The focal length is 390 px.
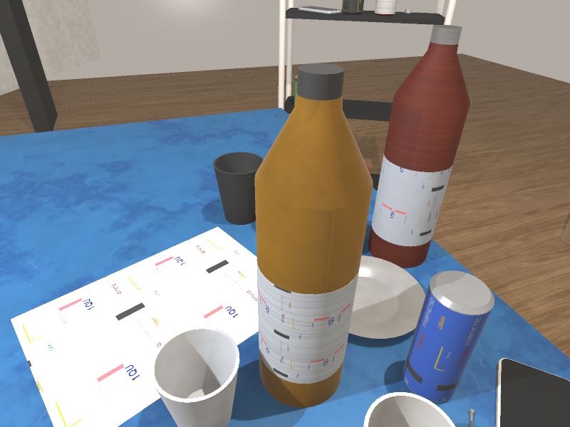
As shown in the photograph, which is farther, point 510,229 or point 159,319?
point 510,229

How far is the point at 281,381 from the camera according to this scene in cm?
36.5

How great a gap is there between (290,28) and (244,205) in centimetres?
105.7

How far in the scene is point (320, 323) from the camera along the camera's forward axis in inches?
12.37

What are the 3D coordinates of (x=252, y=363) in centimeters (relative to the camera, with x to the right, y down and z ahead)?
(-3.5, 16.3, 42.1)

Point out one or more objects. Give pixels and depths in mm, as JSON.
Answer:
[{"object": "bottle", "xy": [420, 152], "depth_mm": 460}, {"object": "can", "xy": [447, 334], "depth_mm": 333}, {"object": "cup", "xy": [237, 185], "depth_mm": 587}]

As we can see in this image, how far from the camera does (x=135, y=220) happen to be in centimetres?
64.5

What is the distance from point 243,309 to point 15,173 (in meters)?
0.603

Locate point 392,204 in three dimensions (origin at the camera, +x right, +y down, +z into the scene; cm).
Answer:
(14.3, -1.2, 51.2)

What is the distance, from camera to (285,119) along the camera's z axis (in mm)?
1070

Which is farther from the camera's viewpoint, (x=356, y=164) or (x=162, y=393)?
(x=162, y=393)

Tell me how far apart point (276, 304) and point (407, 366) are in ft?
0.572

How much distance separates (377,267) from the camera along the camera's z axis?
53.9cm

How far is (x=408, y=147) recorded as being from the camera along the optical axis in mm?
464

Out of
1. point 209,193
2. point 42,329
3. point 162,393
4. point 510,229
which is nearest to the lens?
point 162,393

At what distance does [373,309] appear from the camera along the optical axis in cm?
48.4

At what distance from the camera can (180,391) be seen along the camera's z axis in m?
0.371

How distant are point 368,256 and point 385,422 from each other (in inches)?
10.05
